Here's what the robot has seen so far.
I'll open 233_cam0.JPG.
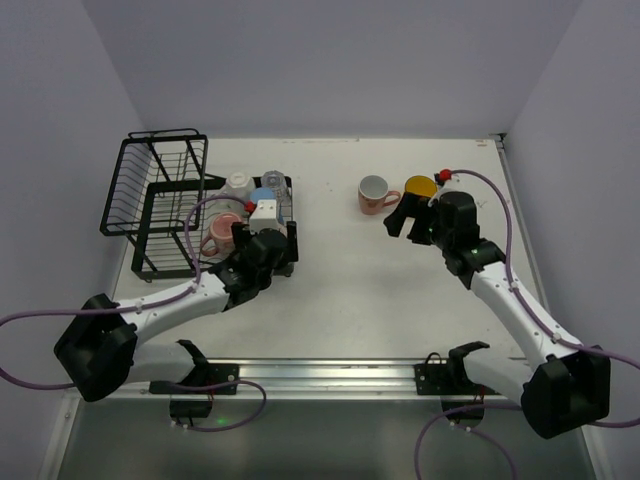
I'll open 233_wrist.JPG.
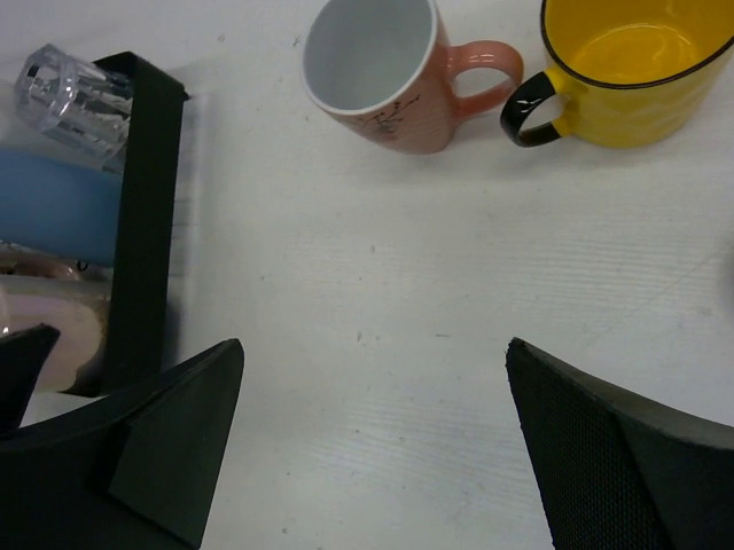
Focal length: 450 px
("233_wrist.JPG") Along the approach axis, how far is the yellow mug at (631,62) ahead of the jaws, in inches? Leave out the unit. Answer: 7.6
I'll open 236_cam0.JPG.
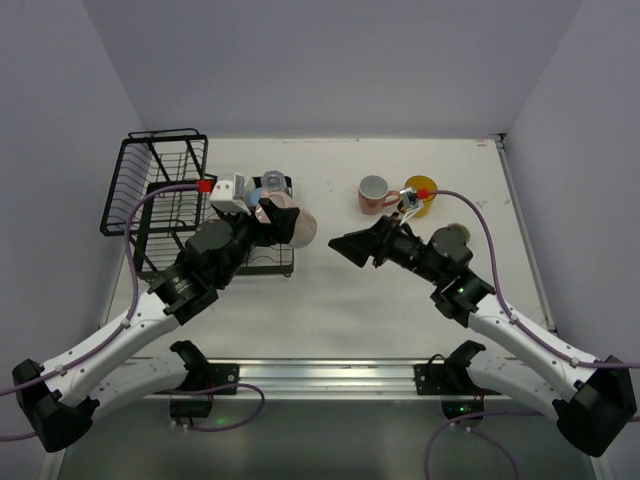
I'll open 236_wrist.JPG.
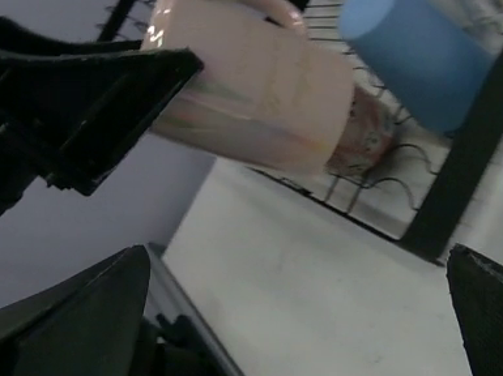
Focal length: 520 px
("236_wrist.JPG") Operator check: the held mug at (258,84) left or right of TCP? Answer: left
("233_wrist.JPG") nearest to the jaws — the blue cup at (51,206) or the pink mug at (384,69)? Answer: pink mug
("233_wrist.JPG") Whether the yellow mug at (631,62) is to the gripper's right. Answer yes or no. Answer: yes
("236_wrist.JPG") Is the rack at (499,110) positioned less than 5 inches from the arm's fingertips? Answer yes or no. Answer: no
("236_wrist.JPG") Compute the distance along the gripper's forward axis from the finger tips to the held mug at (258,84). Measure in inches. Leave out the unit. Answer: 5.4
